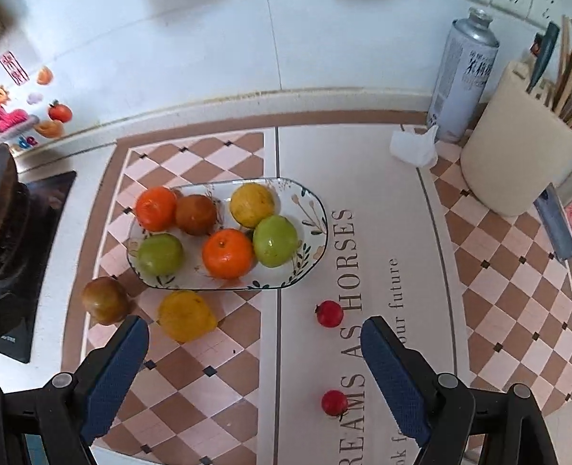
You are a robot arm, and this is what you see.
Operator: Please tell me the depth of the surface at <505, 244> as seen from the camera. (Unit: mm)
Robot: Roughly 367 mm from the viewpoint.
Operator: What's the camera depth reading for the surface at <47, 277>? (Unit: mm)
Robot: It's roughly 393 mm from the lens.
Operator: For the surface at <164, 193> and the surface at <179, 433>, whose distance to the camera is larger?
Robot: The surface at <164, 193> lies farther out.
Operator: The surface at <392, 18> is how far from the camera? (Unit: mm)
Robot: It's 338 mm away.
